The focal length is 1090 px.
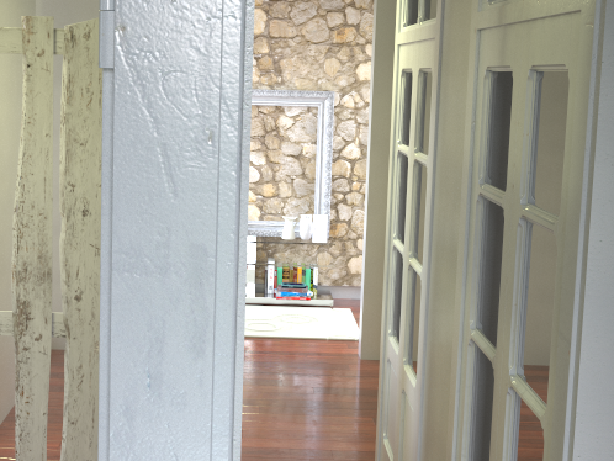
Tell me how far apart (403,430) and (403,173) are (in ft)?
3.85

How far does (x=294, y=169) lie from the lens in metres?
9.42

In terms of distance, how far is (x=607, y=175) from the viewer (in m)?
2.20

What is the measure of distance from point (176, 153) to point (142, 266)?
4.2 inches

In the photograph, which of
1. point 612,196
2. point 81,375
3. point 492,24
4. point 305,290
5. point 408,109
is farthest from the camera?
point 305,290

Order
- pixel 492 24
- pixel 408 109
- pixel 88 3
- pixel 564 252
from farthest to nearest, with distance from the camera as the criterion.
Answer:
pixel 88 3
pixel 408 109
pixel 492 24
pixel 564 252

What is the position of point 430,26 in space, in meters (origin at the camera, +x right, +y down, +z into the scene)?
(0.46, -0.77, 4.14)

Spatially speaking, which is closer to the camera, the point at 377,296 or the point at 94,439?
the point at 94,439

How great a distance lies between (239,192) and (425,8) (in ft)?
12.1

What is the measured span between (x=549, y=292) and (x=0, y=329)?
4613mm

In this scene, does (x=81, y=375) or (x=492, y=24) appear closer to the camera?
(x=492, y=24)

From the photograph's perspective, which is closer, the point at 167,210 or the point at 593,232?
the point at 167,210

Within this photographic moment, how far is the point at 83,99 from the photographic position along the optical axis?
3.77 metres

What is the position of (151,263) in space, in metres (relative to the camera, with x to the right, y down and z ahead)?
(-0.14, 0.03, 0.97)

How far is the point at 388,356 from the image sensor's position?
5.12 m

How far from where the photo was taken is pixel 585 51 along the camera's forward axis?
2.24 m

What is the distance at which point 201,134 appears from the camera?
0.95 meters

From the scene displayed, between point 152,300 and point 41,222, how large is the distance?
296cm

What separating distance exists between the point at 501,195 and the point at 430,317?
42.5 inches

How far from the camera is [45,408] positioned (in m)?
3.92

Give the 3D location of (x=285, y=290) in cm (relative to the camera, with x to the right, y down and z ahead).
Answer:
(-18, 50, 910)

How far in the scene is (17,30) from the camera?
374 centimetres

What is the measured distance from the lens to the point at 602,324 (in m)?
2.24
